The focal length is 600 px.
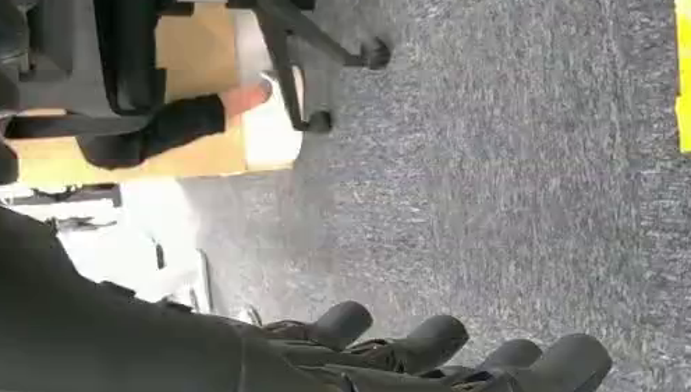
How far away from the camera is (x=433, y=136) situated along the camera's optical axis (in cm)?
98.3

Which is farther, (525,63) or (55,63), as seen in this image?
(55,63)

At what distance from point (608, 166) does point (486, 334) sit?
13.91 inches

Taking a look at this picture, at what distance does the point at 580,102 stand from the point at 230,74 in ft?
3.471

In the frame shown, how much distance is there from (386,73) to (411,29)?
4.45 inches

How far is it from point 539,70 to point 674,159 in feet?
0.742

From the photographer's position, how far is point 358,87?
1211mm

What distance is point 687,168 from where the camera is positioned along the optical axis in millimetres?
573

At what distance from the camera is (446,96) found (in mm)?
940

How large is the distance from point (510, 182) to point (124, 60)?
0.743m

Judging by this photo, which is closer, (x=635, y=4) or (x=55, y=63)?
(x=635, y=4)

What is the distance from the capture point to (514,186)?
81.4 centimetres

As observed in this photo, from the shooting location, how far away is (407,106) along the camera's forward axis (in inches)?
41.38

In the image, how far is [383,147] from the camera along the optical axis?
1142 mm

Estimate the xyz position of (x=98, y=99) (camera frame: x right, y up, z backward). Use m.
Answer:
(-0.426, 0.167, -1.111)

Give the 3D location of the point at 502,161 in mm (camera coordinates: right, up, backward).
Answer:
(222, 49, -834)

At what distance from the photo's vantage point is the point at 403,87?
1.057 m

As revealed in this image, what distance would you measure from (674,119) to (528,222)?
0.259 meters

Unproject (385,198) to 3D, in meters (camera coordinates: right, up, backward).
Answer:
(0.079, -0.005, -1.156)

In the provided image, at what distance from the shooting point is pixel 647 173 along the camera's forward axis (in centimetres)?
61.7

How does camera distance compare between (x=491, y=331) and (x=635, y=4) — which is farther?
(x=491, y=331)
